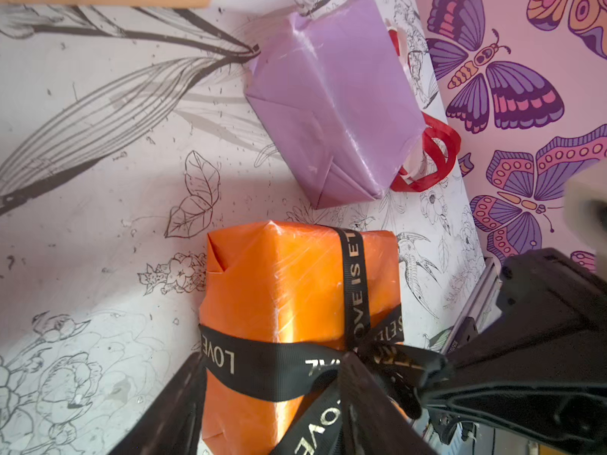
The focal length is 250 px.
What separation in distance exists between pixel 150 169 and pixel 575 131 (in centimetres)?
66.3

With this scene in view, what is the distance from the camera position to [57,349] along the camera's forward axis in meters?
0.12

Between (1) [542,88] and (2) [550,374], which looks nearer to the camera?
(2) [550,374]

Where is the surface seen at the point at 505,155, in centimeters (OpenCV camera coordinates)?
(40.1, -13.7, 56.1)

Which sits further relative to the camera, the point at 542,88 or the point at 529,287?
the point at 542,88

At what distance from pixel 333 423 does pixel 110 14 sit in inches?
10.86

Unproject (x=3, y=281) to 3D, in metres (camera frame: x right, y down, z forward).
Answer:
(-0.154, 0.026, 0.114)

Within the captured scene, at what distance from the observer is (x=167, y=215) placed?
0.563 ft

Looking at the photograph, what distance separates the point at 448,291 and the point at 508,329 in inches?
13.91

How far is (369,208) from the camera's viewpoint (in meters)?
0.34

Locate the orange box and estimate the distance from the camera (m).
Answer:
(278,283), 0.127 m

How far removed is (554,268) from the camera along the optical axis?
0.16m

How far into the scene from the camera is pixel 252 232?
133mm

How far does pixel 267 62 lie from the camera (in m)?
0.19

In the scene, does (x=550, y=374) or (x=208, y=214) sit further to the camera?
(x=208, y=214)

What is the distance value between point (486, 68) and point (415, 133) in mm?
419

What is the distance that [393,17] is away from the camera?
45.9 cm

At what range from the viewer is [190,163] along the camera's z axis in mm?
187
